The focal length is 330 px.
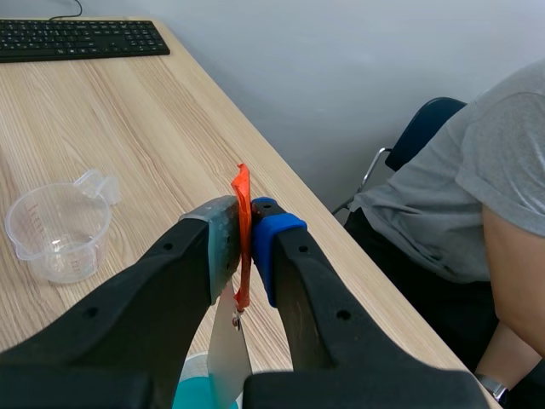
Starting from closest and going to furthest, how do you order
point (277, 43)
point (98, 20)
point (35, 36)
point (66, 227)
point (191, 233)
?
point (191, 233) → point (66, 227) → point (35, 36) → point (98, 20) → point (277, 43)

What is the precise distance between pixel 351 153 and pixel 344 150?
25 mm

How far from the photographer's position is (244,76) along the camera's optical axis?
886mm

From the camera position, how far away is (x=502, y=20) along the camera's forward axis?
732 millimetres

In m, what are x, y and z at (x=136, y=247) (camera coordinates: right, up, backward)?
(-0.184, -0.058, -0.434)

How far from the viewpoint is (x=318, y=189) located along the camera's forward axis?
46.35 inches

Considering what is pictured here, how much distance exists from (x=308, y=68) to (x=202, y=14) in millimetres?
287

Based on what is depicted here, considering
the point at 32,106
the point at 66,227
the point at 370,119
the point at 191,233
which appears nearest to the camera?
the point at 191,233

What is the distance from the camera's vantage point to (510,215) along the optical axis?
48.7 cm

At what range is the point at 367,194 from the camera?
0.832 meters

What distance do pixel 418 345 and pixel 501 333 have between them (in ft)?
1.006

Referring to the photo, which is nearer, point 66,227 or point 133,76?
point 66,227

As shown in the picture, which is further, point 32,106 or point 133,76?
point 133,76

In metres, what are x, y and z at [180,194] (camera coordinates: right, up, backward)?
(-0.147, 0.012, -0.507)

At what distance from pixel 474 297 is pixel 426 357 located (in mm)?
347

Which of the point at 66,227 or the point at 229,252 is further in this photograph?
the point at 66,227

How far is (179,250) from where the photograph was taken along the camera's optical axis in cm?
8.6

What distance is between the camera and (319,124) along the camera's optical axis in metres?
0.981

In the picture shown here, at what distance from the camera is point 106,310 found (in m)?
0.064

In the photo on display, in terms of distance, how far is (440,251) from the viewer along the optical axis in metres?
0.677

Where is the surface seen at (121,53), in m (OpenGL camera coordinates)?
(-0.315, 0.302, -0.666)

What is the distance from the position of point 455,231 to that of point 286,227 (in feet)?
2.047

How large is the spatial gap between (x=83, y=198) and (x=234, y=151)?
0.278 meters
